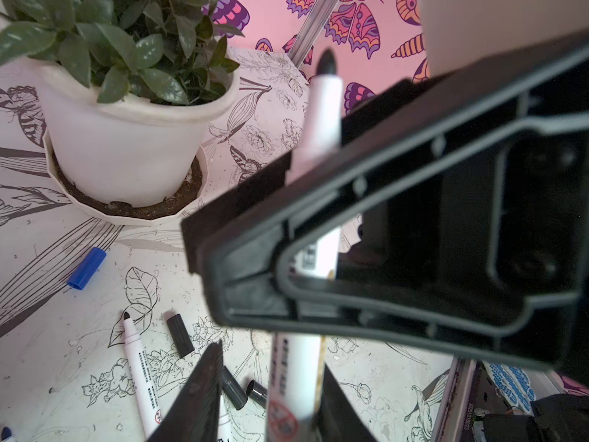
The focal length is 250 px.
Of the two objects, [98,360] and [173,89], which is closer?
[173,89]

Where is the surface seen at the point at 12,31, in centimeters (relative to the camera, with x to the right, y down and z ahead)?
(-11.5, -7.3, 8.5)

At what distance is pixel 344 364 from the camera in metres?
0.32

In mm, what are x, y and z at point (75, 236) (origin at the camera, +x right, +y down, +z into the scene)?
(-203, 14, 205)

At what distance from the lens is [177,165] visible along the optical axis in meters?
0.23

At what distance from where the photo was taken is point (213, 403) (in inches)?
2.90

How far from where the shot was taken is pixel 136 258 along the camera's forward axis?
229mm

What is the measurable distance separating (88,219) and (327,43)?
0.67 meters

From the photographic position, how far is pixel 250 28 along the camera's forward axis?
0.54 m

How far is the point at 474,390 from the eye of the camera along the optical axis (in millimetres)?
430

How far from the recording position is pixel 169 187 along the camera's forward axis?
251 mm

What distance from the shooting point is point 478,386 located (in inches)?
17.26

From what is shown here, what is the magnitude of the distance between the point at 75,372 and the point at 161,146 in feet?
0.57

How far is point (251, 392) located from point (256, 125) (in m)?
0.38

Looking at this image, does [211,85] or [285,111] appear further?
[285,111]

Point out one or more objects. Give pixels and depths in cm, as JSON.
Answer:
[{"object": "blue cap", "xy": [86, 268], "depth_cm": 19.2}, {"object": "white pen", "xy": [321, 114], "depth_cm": 5.8}]

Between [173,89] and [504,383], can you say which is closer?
[173,89]

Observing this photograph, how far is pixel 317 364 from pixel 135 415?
20.5 centimetres
